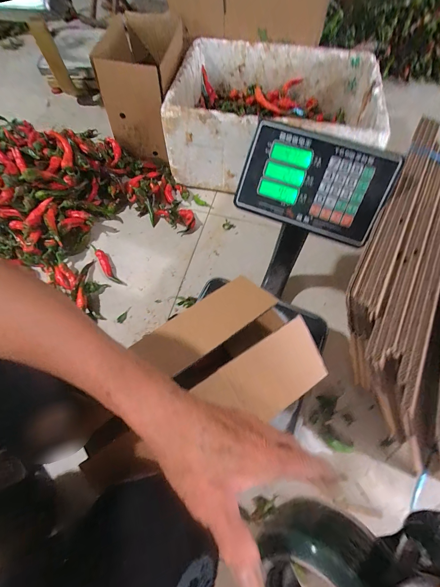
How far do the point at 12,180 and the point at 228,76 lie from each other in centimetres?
78.8

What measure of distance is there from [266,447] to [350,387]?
1.675ft

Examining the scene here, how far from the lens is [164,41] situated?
81.5cm

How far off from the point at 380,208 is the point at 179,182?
66.6cm

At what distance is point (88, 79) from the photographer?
3.299 ft

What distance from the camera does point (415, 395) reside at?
329 millimetres

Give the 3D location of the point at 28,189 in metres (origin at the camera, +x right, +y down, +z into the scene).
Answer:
(-0.521, -0.283, 0.757)

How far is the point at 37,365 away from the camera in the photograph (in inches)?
8.38

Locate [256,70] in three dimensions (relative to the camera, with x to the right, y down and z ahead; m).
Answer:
(0.123, -0.758, 0.943)

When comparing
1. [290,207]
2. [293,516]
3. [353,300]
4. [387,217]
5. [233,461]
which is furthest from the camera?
[290,207]

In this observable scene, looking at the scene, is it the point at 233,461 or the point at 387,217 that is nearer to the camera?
the point at 233,461

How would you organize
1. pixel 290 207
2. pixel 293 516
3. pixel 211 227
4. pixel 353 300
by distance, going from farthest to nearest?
pixel 211 227
pixel 290 207
pixel 353 300
pixel 293 516

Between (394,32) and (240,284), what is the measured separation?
1.51 m

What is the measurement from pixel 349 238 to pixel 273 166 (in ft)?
0.58

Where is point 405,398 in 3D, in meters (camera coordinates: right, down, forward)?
(0.220, 0.125, 0.330)

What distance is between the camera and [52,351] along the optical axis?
0.19 m

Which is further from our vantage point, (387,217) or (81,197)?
(81,197)

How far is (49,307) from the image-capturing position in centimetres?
21.3

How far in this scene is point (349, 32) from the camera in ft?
3.91

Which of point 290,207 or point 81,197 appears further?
point 81,197

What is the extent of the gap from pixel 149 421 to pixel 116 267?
0.70 metres

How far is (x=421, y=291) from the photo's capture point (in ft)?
1.28

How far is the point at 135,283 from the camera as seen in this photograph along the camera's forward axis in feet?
2.55
